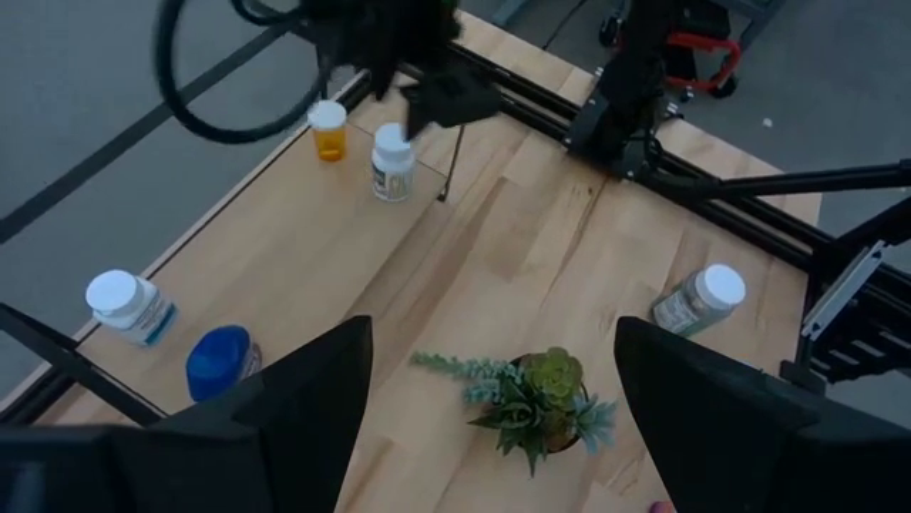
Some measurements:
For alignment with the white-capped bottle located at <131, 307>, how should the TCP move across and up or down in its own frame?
Left: 299 mm / down: 120 mm
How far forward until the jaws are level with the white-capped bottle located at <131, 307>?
267 mm
